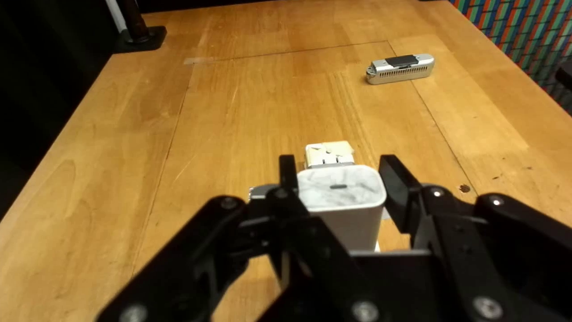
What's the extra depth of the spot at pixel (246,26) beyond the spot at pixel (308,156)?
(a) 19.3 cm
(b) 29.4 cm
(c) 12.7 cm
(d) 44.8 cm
(b)
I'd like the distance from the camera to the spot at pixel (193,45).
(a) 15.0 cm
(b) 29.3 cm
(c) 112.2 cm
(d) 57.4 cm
(d)
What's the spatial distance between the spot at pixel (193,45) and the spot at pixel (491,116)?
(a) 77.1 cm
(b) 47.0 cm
(b)
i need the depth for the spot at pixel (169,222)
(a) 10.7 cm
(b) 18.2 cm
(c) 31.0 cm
(c)
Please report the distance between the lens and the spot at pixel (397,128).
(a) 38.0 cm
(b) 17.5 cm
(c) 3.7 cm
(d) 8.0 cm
(a)
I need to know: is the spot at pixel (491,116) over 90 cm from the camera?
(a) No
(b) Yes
(a)
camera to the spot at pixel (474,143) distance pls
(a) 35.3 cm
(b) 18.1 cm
(a)
